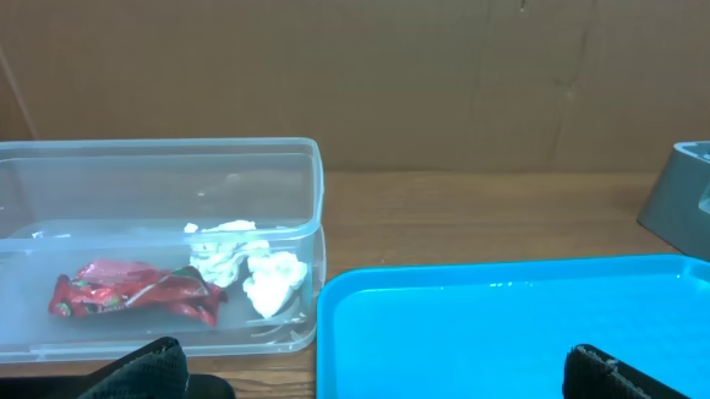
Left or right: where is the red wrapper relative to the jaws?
Left, no doubt.
